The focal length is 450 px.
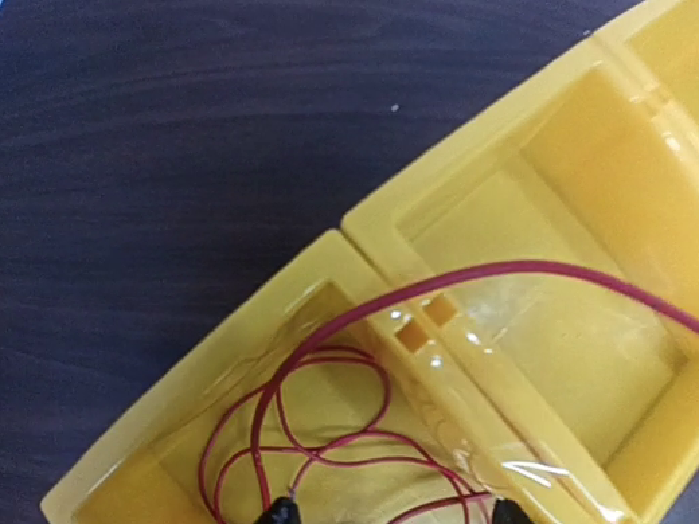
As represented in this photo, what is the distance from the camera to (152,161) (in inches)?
7.97

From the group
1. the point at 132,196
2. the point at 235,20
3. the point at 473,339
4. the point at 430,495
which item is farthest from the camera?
the point at 235,20

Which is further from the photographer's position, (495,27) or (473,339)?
(495,27)

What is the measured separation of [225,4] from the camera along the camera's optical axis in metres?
0.225

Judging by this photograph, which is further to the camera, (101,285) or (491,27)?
(491,27)

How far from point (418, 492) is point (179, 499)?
100mm

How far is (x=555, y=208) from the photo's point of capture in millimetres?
202

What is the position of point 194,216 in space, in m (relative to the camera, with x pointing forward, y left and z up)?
(0.197, 0.071, 0.021)

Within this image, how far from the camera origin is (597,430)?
0.591ft

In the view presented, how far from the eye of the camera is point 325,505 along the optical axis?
16.9 cm

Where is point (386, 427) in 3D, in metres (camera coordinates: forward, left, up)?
(0.178, -0.015, -0.068)

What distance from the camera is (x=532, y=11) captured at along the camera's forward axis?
234 millimetres

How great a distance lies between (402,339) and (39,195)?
0.202 meters

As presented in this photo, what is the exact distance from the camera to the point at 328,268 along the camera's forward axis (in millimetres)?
115

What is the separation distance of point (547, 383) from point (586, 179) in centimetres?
9.4

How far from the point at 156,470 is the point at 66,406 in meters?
0.059

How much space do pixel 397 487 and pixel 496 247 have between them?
0.114 metres

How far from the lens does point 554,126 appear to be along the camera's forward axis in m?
0.175

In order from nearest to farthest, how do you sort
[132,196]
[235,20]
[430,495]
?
[430,495] < [132,196] < [235,20]

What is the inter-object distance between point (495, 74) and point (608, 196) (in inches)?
3.65

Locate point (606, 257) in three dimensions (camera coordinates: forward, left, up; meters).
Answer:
(0.198, -0.127, 0.004)

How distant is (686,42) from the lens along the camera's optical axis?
182 mm

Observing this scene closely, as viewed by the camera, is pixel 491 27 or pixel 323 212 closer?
pixel 323 212
